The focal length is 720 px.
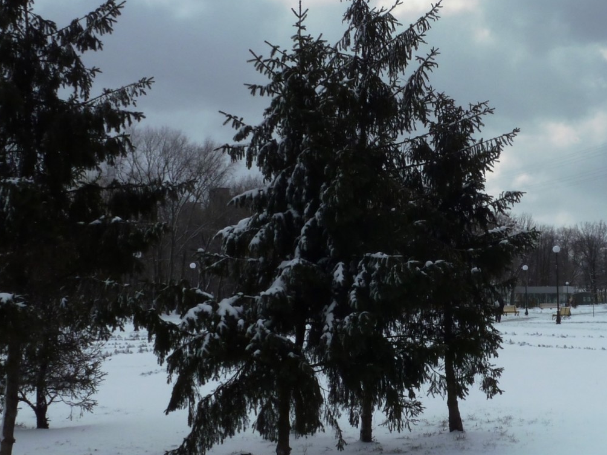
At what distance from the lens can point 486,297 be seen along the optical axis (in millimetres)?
10740

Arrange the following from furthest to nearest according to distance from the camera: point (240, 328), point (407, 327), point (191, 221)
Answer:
point (191, 221), point (407, 327), point (240, 328)

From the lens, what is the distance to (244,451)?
34.7 feet

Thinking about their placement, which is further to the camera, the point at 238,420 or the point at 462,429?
the point at 462,429

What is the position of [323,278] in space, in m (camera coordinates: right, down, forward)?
(0.23, 0.57, 8.17)

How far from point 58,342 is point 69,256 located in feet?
8.31

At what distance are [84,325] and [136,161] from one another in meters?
37.0

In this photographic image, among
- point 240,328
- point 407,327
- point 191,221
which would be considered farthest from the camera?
point 191,221

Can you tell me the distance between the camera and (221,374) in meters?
8.84

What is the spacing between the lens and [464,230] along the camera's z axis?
1086 cm

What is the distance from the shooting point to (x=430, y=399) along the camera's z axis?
14756 mm

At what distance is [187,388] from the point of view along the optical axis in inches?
315

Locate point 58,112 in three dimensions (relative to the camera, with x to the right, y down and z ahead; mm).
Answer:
(-2636, -1260, 8224)

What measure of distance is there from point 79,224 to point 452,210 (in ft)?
17.6

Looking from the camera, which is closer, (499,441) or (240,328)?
(240,328)

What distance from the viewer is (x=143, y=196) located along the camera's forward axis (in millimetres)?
8482

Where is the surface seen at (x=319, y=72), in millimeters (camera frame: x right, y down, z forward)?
(189, -1837, 8499)

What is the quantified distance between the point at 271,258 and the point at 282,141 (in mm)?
1428

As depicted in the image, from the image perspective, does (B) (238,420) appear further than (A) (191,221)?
No

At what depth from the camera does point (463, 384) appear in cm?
1141

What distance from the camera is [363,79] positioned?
9549 mm

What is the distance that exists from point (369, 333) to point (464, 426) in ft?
16.6

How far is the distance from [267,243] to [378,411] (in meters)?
5.99
